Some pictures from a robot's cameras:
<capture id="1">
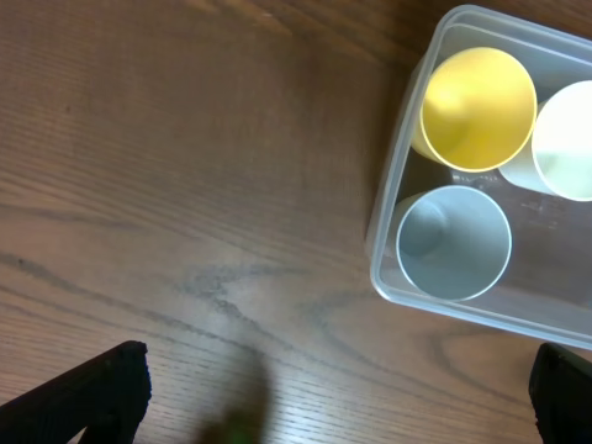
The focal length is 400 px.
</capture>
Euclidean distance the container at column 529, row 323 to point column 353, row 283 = 14.1 cm
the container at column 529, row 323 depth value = 24.9 cm
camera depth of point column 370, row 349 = 34.9 cm
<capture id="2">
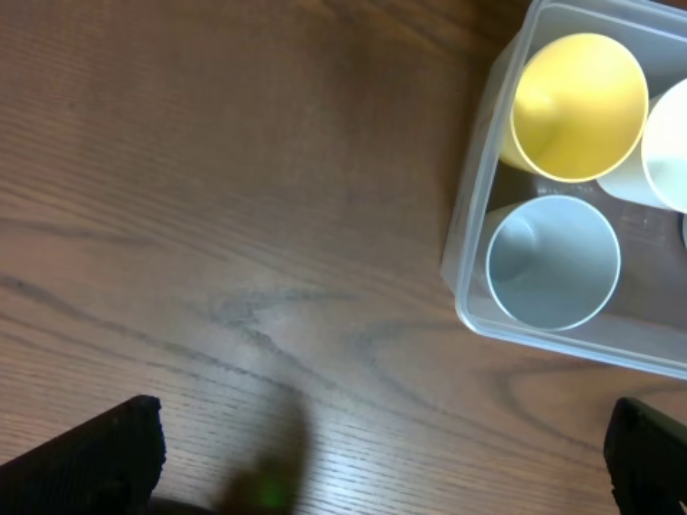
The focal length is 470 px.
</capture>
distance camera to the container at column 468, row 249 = 24.0 cm
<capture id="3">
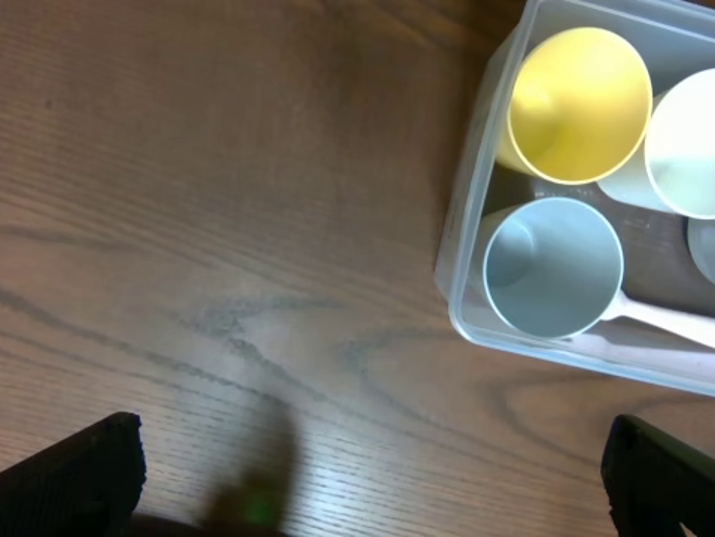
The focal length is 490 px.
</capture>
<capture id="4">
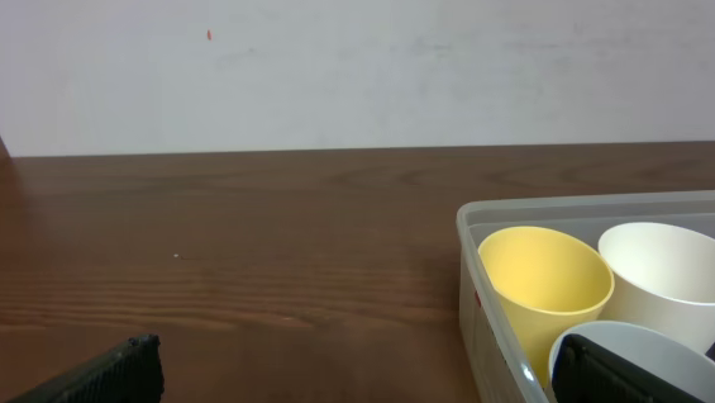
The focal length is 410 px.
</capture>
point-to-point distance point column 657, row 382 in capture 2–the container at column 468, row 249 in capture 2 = 23.8 cm
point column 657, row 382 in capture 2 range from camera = 34.9 cm
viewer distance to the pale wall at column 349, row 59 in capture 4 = 54.7 cm
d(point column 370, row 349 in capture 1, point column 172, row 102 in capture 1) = 26.5 cm
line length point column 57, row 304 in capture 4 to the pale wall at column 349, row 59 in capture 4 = 42.4 cm
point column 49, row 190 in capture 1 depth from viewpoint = 33.7 cm
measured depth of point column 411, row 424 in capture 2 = 35.3 cm
